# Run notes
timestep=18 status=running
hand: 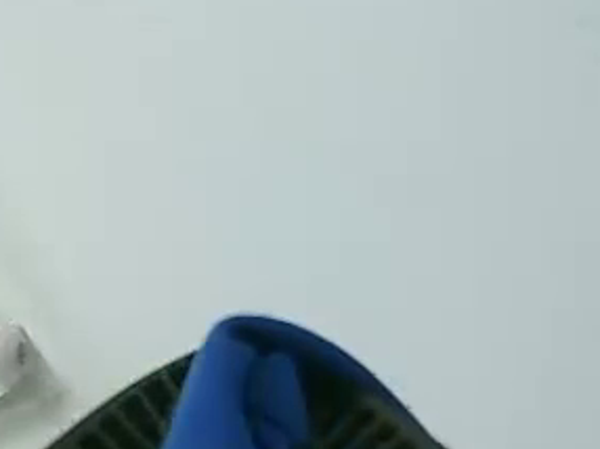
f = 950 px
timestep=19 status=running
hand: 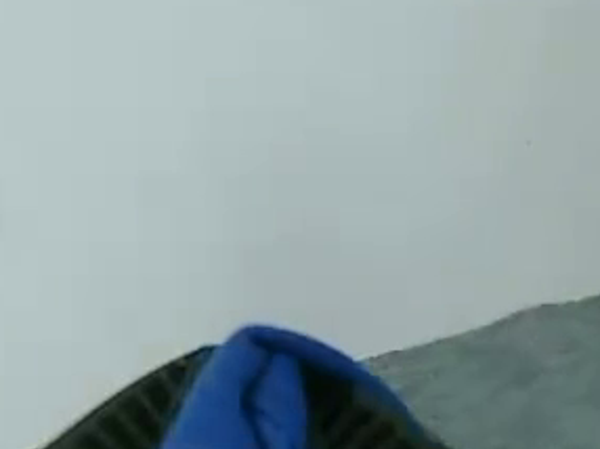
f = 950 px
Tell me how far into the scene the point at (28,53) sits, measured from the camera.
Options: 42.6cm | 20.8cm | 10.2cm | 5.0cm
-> 42.6cm
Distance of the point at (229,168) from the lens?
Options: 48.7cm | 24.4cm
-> 48.7cm
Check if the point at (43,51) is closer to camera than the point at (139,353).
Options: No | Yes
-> Yes
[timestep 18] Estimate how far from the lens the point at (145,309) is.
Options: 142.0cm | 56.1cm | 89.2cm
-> 56.1cm
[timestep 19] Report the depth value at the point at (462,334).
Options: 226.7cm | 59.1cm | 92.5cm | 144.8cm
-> 59.1cm
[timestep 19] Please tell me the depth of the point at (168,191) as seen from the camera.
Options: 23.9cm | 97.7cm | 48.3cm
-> 48.3cm
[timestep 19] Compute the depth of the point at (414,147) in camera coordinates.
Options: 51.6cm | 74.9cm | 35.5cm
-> 51.6cm
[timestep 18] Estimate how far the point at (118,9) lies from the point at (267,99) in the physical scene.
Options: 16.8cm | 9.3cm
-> 9.3cm
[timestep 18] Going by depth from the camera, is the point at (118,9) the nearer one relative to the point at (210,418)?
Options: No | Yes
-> No
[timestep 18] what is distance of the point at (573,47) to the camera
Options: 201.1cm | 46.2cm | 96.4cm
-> 46.2cm
